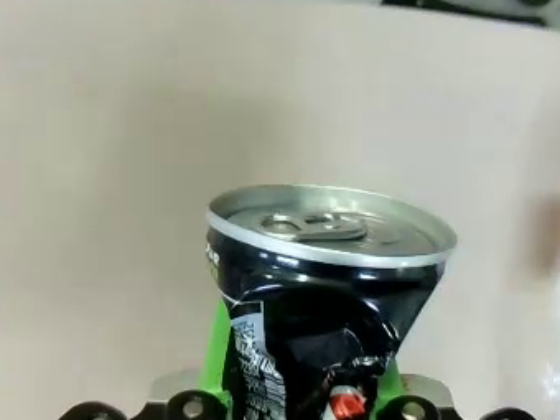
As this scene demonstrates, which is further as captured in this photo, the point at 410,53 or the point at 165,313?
the point at 165,313

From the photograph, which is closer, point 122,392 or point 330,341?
point 330,341

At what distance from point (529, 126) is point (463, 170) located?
0.094 feet

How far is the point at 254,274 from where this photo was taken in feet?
0.375

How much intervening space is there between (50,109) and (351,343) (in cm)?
12.2

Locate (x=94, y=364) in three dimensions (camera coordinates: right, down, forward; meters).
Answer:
(-0.069, 0.058, 0.210)

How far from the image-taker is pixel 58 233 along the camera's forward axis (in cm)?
19.2

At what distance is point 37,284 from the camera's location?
19.8 centimetres

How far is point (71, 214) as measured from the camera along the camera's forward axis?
19.0 centimetres

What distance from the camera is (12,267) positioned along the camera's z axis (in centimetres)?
19.5

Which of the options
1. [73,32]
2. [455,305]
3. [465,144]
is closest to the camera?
[73,32]

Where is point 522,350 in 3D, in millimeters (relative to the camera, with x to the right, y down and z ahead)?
(98, 57, 224)

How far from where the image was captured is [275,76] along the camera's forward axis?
0.594 ft

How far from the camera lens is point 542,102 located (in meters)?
0.191

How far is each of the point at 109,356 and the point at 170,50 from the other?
112 mm

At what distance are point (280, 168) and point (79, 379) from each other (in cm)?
11.1

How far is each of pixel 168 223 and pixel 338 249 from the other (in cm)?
9.4

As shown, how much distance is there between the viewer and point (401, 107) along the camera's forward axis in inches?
7.36

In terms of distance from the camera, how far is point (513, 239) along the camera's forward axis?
20.7 centimetres

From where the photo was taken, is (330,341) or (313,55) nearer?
(330,341)

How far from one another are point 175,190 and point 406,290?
0.098 metres

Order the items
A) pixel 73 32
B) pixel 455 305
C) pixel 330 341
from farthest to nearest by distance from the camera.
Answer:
pixel 455 305, pixel 73 32, pixel 330 341

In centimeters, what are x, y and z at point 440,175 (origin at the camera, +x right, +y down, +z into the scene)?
(5.4, -1.1, 19.6)
